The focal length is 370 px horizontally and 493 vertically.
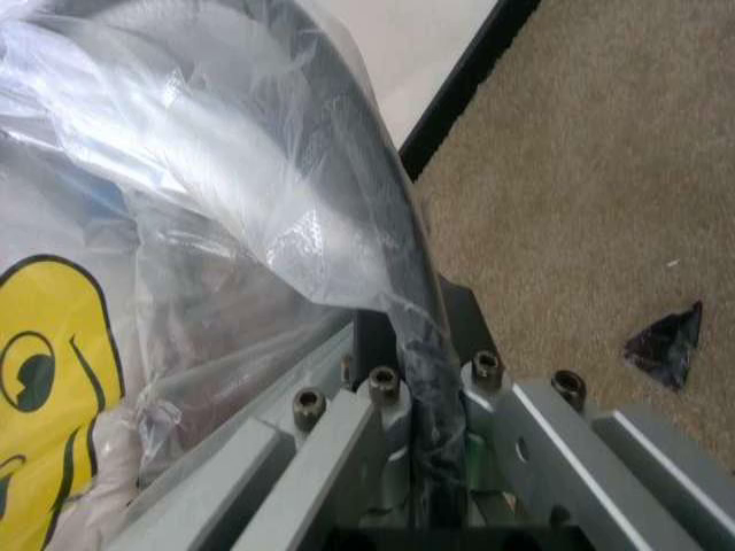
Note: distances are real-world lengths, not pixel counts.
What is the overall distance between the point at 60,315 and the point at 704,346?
43.0cm

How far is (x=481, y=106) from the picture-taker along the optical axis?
509mm

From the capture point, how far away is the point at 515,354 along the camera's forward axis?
406 mm

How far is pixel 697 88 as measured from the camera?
0.34 metres

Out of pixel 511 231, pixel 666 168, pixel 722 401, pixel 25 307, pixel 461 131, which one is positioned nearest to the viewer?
pixel 25 307

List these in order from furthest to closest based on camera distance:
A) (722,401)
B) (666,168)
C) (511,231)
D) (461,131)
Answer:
(461,131) → (511,231) → (666,168) → (722,401)

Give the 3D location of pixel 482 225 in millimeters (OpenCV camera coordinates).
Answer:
(150, -51, 470)

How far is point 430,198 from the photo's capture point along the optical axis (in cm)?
53.8

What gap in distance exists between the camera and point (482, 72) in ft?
1.66

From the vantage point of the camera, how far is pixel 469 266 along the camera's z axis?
1.545 feet

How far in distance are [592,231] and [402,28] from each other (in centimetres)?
27.3

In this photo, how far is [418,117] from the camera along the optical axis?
0.52 m

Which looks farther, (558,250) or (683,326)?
(558,250)

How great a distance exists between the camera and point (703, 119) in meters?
0.34

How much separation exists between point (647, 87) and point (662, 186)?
0.09m

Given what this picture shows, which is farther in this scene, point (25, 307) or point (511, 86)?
point (511, 86)

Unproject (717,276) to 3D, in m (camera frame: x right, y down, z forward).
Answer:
(0.295, -0.002, 0.307)

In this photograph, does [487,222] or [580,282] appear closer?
[580,282]

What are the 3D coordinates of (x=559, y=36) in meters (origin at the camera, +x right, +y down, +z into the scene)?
(0.240, -0.224, 0.452)

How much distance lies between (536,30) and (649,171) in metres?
0.21

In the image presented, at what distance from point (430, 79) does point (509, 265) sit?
0.691 feet

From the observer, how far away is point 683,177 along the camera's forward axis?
1.108 feet

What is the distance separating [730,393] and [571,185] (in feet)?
0.64
